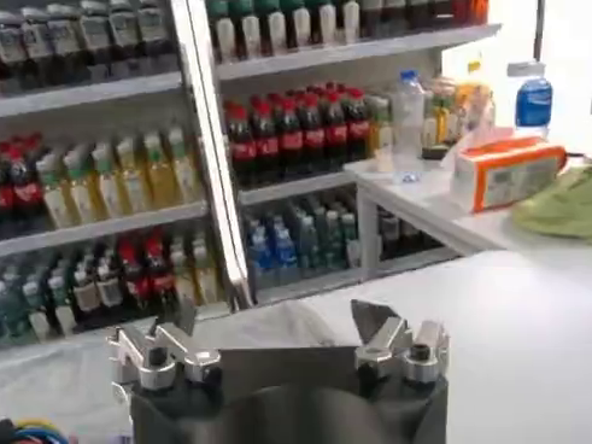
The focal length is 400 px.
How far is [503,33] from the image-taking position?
5.644ft

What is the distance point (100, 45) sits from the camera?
1.007m

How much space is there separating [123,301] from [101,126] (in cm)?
61.2

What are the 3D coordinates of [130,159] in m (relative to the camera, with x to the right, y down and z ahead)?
(-0.459, -0.172, 1.077)

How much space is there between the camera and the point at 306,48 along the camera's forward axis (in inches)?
44.96

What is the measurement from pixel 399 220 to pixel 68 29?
1089mm

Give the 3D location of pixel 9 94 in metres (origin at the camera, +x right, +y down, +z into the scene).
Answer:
(-0.743, -0.330, 0.977)

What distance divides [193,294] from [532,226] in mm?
930

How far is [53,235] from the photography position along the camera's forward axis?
1040 mm

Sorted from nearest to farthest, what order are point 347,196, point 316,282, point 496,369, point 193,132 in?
point 496,369
point 193,132
point 316,282
point 347,196

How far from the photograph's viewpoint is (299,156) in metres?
1.202

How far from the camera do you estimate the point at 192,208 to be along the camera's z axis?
1.129 m

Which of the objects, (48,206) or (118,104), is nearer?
(48,206)

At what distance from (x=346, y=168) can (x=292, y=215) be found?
336 millimetres

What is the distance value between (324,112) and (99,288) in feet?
2.764

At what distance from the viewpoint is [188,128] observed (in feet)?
3.791

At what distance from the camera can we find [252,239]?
122.8 centimetres

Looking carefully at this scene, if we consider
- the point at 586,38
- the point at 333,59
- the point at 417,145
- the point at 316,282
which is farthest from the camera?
the point at 586,38

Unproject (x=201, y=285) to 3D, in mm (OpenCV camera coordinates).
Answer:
(-290, 195, 1206)

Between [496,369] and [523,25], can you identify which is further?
[523,25]

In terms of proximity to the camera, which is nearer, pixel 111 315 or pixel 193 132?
pixel 193 132

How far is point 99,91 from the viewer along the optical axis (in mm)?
993

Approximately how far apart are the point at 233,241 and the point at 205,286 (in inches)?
7.68
